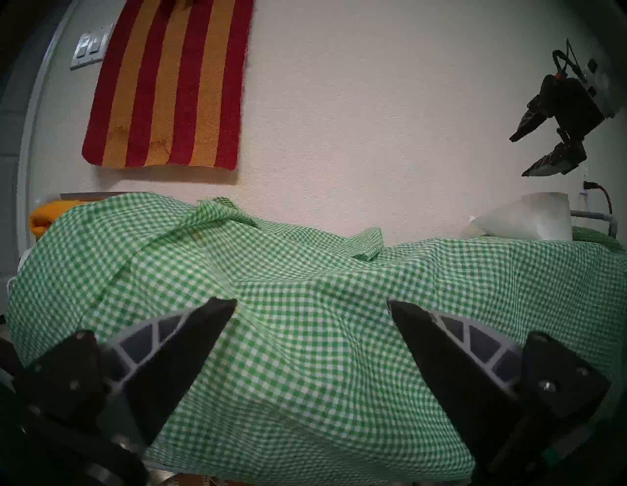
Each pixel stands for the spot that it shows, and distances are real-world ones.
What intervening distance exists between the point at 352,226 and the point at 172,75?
0.51 metres

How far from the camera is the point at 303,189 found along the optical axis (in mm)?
511

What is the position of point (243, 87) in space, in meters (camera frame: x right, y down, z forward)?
(-0.142, -0.323, 0.468)

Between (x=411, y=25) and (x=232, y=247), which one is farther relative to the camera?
(x=411, y=25)

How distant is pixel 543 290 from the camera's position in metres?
0.20

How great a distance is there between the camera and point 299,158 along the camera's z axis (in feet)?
1.65

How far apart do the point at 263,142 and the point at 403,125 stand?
318 mm

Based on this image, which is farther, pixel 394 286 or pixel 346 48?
pixel 346 48

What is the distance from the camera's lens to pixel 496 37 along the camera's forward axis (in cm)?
51.9

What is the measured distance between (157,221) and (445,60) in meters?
0.72

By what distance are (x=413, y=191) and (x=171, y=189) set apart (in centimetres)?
53.7

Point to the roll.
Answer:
(529, 217)

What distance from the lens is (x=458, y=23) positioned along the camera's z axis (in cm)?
50.1

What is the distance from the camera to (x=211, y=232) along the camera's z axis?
0.21m

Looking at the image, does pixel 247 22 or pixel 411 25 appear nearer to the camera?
pixel 247 22

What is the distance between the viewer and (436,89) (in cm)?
51.9

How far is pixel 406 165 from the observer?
534 millimetres

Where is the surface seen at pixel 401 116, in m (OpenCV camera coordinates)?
(0.205, -0.285, 0.517)
